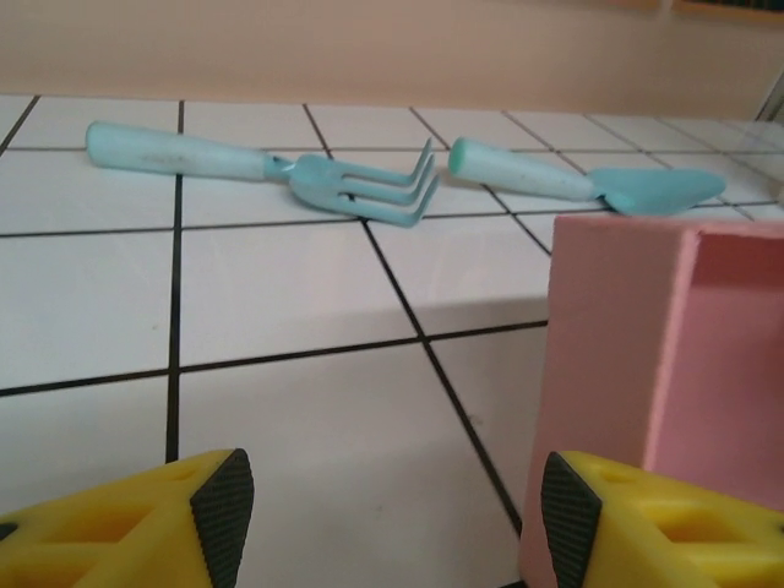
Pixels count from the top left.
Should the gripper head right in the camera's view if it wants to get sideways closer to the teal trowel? yes
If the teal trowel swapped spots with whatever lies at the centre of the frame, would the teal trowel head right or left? left
